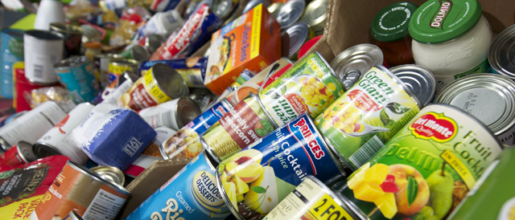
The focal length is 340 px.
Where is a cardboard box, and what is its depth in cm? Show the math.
Position in the image: (242, 48)
Endpoints: (205, 84), (273, 18)
Size in pixels = sqrt((273 - 205)^2 + (84 - 18)^2) = 95 px
Physical size: about 15.3 cm
Depth = focal length * physical size / size in pixels = 340 * 15.3 / 95 = 54.8 cm
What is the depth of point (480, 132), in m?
0.245
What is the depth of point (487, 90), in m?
0.315
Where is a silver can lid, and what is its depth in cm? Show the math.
Position in the image: (356, 62)
Endpoints: (336, 75), (379, 48)
Size in pixels = sqrt((379 - 336)^2 + (75 - 48)^2) = 51 px
Physical size: about 6.0 cm
Depth = focal length * physical size / size in pixels = 340 * 6.0 / 51 = 40.0 cm
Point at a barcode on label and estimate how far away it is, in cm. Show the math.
Position in the image: (366, 152)
Endpoints: (352, 163), (380, 140)
Size in pixels = sqrt((380 - 352)^2 + (163 - 140)^2) = 36 px
Physical size: about 3.2 cm
Depth = focal length * physical size / size in pixels = 340 * 3.2 / 36 = 30.2 cm
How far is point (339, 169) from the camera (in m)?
0.310
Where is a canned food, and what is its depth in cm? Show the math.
Position in the image: (302, 90)
Endpoints: (266, 109), (334, 73)
Size in pixels = sqrt((334 - 266)^2 + (109 - 73)^2) = 77 px
Physical size: about 8.0 cm
Depth = focal length * physical size / size in pixels = 340 * 8.0 / 77 = 35.3 cm
